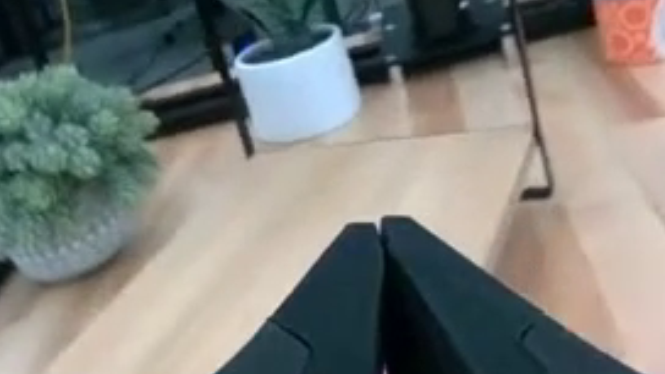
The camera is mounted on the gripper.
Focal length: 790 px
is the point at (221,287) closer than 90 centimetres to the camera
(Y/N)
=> Y
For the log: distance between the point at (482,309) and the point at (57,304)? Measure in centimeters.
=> I get 49.7 centimetres.
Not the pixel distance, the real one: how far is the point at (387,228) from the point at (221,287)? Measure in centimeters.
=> 30.8 centimetres
